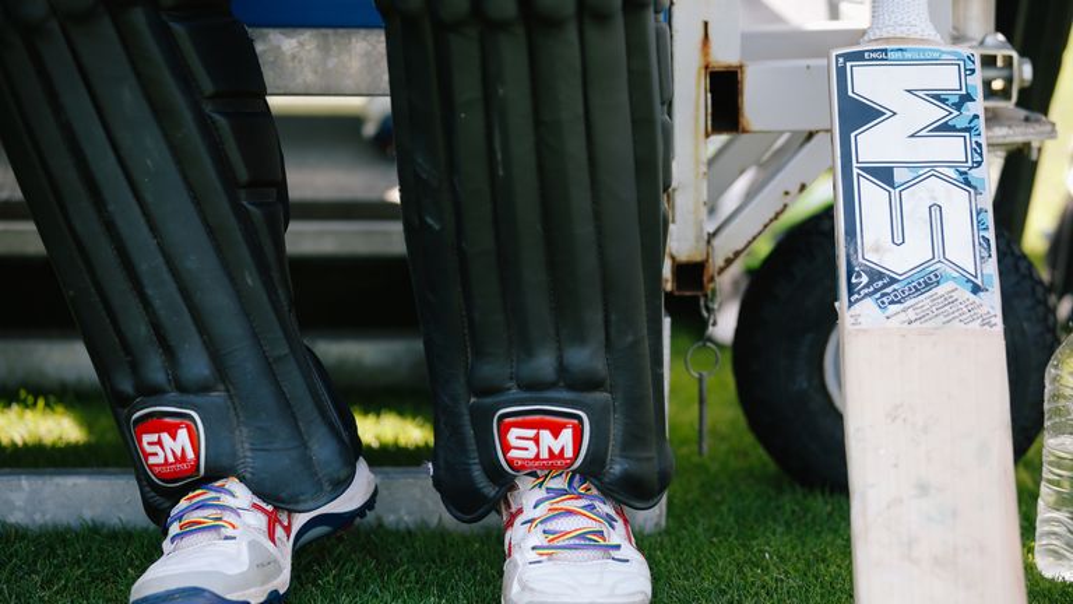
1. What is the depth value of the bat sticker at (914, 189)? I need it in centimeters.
Approximately 159.6 cm.
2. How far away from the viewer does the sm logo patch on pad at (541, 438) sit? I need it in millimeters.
Approximately 1650 mm.
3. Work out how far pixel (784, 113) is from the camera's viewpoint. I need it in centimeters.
Approximately 190.9 cm.
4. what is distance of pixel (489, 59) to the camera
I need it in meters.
Approximately 1.540 m.
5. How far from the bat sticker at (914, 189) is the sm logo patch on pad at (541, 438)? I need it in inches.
Approximately 14.0 in.
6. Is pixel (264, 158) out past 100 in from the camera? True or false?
False.
